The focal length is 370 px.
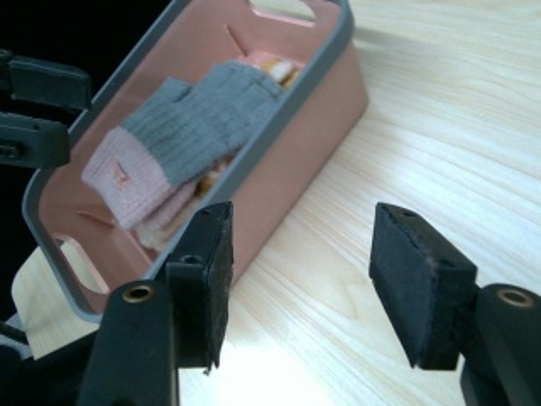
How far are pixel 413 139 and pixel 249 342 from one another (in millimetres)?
189

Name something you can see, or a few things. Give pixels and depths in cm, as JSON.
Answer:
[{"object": "grey-and-pink knitted glove", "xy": [180, 141], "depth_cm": 27.5}, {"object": "wooden counter", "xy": [501, 127], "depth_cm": 24.3}]

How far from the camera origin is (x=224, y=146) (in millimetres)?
264

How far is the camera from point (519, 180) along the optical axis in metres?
0.225

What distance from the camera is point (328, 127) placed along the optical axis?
270mm

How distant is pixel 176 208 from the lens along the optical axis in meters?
0.275

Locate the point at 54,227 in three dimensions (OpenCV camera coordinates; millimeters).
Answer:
(-186, 21, 314)

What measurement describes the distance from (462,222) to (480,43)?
0.477 ft

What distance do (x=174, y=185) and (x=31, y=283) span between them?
270 mm

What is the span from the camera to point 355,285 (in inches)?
9.64

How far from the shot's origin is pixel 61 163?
0.180 meters

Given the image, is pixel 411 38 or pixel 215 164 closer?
pixel 215 164

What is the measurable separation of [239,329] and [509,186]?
20.4 centimetres

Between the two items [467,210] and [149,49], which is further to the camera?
[149,49]

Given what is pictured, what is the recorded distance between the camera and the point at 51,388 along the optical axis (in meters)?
0.060

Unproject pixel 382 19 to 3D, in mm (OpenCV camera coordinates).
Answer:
(101, -166, 331)

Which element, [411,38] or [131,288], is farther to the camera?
[411,38]

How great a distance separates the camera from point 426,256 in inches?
2.88
